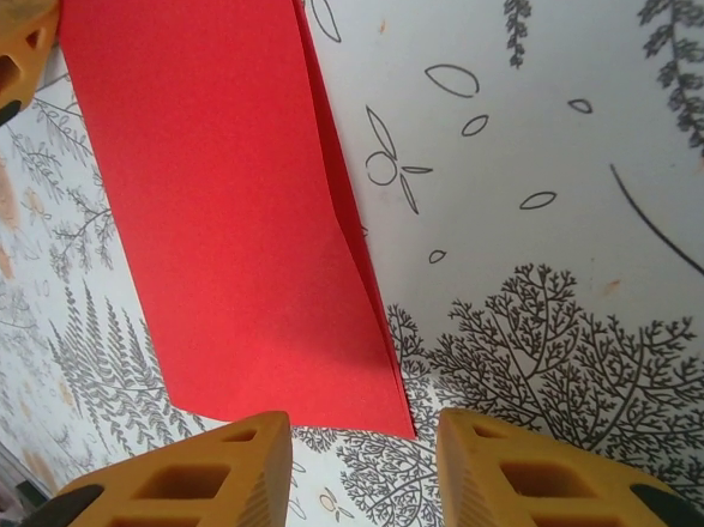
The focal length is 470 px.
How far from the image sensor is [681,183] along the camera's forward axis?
60 millimetres

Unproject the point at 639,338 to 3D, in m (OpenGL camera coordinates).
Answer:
(0.043, -0.011, -0.070)

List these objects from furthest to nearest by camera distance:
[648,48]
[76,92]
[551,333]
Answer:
[76,92]
[551,333]
[648,48]

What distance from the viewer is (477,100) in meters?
0.073

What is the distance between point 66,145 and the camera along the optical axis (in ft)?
0.554

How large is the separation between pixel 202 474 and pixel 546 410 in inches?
2.33

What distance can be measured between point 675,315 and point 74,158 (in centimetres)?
18.3

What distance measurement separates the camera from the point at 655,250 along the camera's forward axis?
0.065 metres

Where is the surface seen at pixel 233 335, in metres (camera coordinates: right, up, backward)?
(-0.034, -0.021, -0.134)

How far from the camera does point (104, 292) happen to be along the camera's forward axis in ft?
0.622

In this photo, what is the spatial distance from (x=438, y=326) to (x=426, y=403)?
0.019 meters

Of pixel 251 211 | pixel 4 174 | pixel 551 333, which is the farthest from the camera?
pixel 4 174

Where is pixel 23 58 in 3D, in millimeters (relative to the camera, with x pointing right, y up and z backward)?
(-97, 61, -140)

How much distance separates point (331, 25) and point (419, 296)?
0.175ft

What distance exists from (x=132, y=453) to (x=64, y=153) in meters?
0.145

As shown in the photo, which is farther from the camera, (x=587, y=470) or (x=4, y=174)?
(x=4, y=174)

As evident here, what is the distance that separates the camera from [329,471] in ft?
0.432

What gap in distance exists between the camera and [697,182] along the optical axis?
59 millimetres

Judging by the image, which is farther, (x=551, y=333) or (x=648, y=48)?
(x=551, y=333)

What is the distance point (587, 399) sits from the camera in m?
0.078

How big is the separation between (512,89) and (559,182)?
16mm

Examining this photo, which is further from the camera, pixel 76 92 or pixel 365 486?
pixel 76 92

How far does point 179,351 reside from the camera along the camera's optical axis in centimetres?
16.2
